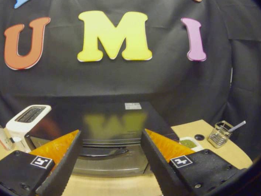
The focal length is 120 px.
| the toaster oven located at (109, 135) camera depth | 21.8 centimetres |
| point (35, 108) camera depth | 35.9 centimetres |
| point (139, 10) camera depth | 45.4 centimetres |
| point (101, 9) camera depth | 41.3 centimetres |
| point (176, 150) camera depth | 10.0 centimetres |
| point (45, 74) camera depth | 43.6 centimetres |
